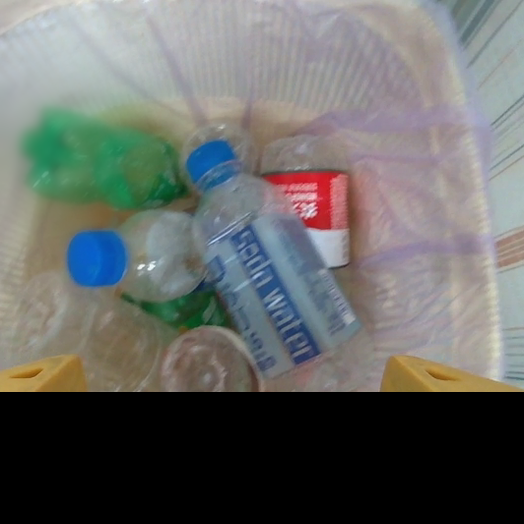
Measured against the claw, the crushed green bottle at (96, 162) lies left.
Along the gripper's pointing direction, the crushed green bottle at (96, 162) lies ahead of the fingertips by 6.7in.
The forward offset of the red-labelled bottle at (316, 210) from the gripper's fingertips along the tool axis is 6.0in.
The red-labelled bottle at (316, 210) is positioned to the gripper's right.
